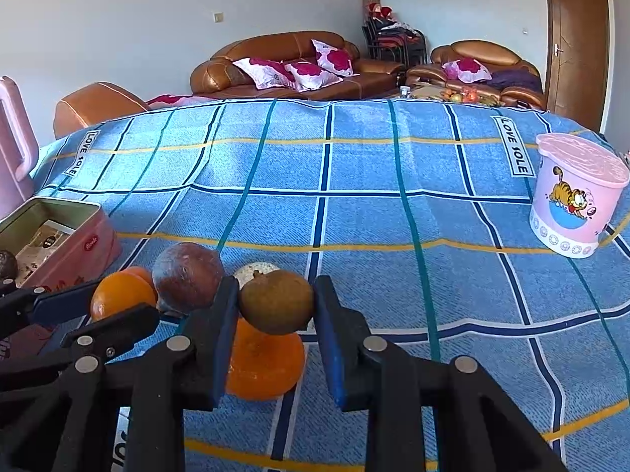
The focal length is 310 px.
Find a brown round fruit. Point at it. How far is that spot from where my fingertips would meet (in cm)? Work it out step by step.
Where the fingertips would meet: at (275, 289), depth ~ 12.9 cm
Brown round fruit: at (275, 301), depth ~ 10.5 cm
Ahead = object depth - fingertip depth = 10.5 - 12.9 = -2.4 cm
Right of the fingertips ~ 0.0 cm
Down from the fingertips ~ -0.2 cm
Distance = sqrt(ahead**2 + right**2 + down**2) = sqrt((-2.4)**2 + 0.0**2 + (-0.2)**2) = 2.4 cm
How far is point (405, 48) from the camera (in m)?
3.09
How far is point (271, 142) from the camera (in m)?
0.36
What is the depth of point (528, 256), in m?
0.19
